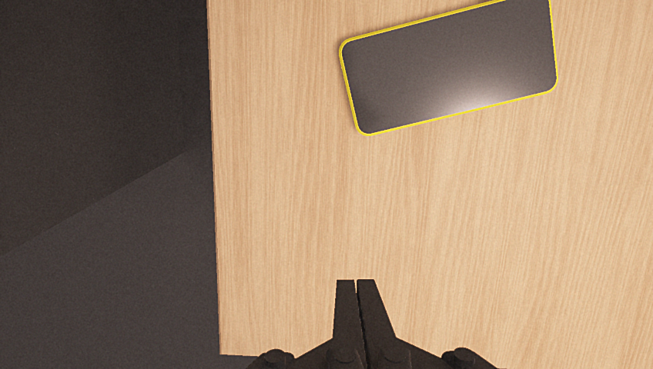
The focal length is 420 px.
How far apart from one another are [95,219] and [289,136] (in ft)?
3.897

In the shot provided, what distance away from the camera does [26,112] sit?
1.944 ft

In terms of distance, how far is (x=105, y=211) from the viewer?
4.192ft

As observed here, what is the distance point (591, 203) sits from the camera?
1.063ft

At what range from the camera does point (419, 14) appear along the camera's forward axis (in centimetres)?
29.1

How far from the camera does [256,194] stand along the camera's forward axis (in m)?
0.330

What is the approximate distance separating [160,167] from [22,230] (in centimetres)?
65.2

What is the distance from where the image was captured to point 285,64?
0.992 feet

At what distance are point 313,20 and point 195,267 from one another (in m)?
1.163

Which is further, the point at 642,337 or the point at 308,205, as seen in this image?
the point at 642,337

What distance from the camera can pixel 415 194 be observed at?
326 mm

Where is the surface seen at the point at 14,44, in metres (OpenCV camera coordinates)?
(-0.417, -0.187, 0.565)

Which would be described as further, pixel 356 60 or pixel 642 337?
pixel 642 337

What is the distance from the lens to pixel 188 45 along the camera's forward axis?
3.736 feet

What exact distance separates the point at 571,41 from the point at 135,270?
4.405 feet

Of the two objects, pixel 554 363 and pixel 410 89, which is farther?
pixel 554 363

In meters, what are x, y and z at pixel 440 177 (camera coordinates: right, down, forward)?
(0.086, -0.006, 0.322)
